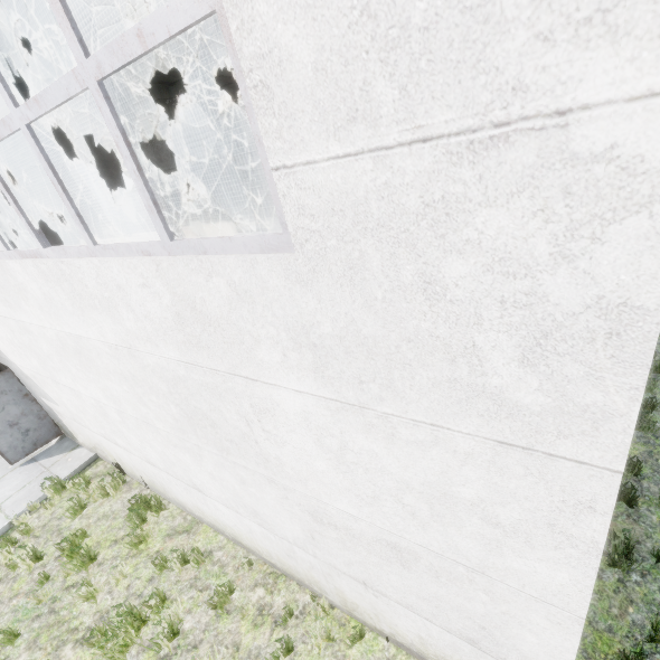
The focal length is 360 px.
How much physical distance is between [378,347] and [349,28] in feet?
4.14

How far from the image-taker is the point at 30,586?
6.07 meters

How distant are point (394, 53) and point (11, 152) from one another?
16096mm

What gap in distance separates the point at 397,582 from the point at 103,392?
177 inches

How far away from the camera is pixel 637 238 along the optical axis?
1.03m

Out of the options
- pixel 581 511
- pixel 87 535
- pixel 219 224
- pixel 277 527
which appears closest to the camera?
pixel 581 511

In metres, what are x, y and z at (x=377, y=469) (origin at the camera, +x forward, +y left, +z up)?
(2.43, -0.32, -0.94)

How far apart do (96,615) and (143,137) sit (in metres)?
16.6

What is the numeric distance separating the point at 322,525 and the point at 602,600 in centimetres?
357

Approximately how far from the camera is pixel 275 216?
63.1 feet

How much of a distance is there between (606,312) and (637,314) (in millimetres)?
78

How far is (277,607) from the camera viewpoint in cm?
492

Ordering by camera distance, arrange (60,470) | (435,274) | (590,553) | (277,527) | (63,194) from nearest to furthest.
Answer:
1. (435,274)
2. (590,553)
3. (63,194)
4. (277,527)
5. (60,470)

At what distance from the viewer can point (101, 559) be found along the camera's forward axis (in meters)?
6.19

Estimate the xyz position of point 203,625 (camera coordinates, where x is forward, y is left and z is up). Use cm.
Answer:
(495, 173, -405)

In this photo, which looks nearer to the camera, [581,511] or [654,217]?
[654,217]

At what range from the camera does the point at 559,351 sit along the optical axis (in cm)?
133

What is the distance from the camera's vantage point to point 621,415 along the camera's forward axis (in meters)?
1.33

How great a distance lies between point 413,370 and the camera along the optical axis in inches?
69.7

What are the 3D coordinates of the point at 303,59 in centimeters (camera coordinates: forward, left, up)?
(126, 9, 95)

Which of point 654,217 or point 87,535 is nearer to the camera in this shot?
point 654,217

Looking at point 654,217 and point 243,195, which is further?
point 243,195

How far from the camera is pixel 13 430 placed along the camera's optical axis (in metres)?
8.75
